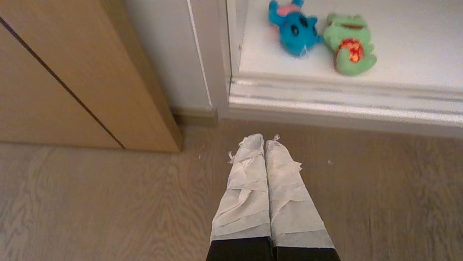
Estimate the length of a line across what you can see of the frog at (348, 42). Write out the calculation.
True span ≈ 11.3 cm
Opposite edges: (328, 48), (370, 37)
Span in the image = √((370 - 328)² + (48 - 37)²) = 43 px
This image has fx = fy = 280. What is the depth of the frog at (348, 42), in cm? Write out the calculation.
Depth = focal length · true span / span in the image = 280 · 11.3 / 43 = 73.6 cm
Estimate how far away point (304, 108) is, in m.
0.727
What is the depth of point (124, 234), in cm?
67.4
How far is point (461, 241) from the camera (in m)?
0.646
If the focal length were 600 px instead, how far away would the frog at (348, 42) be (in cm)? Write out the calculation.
Depth = focal length · true span / span in the image = 600 · 11.3 / 43 = 157.7 cm
